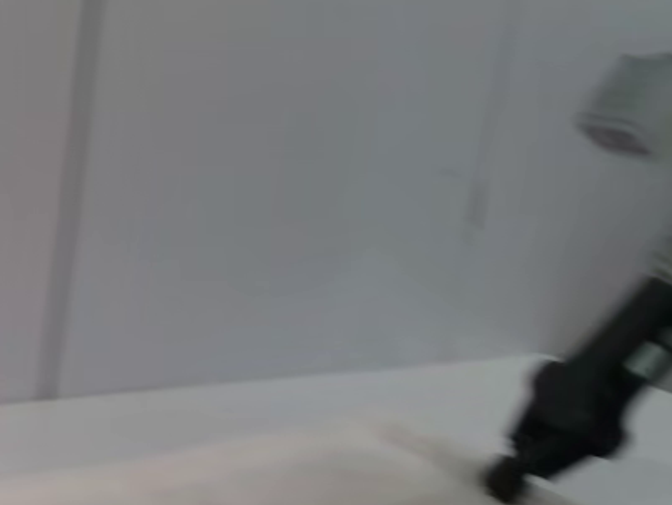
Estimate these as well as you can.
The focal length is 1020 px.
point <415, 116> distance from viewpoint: 0.78m.
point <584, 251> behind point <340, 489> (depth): 0.51m.
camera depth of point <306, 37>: 0.68m.
